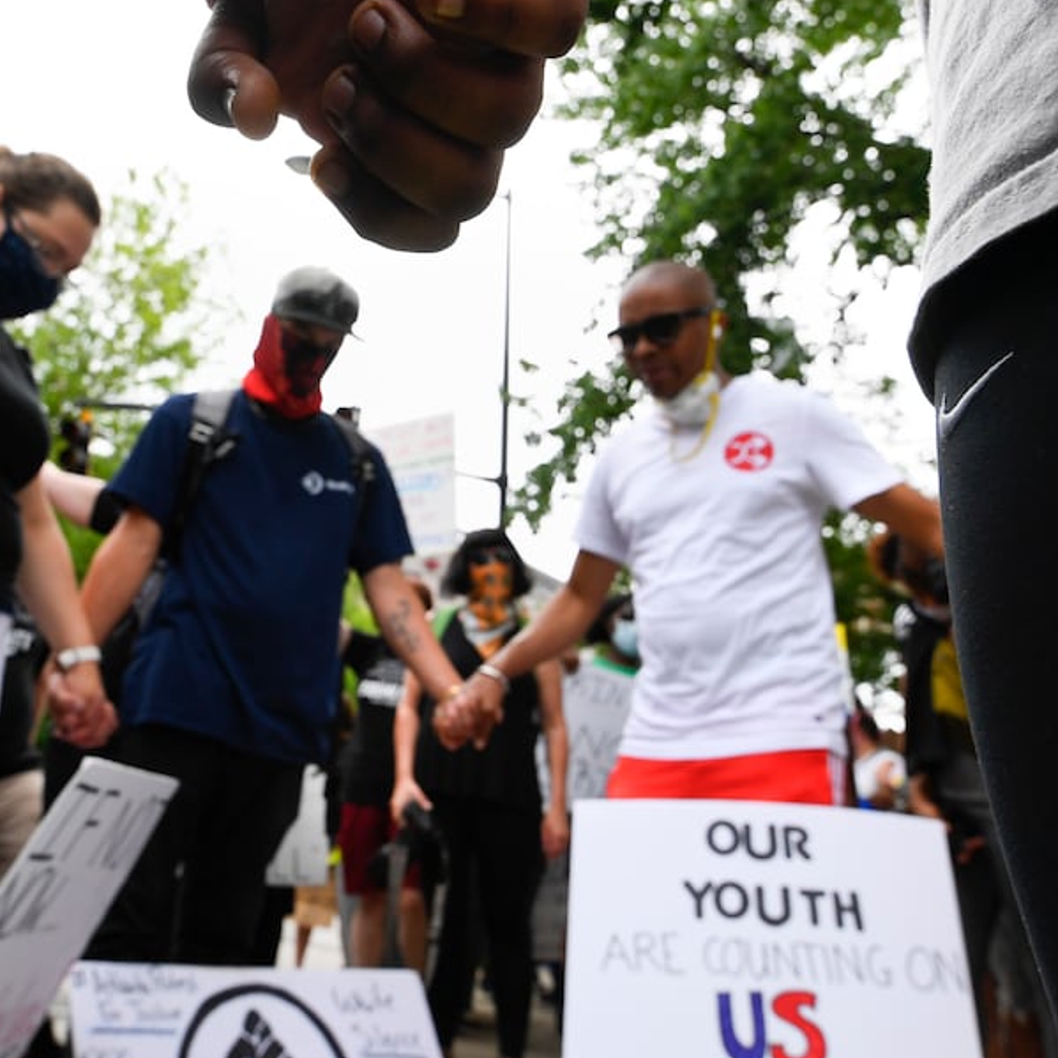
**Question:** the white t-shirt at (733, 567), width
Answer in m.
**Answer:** Around 0.45 m, I'd say.

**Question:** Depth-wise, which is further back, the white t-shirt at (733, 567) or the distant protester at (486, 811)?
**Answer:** It would be the distant protester.

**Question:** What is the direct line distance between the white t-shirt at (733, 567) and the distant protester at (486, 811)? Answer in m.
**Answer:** Looks like 1.24 m.

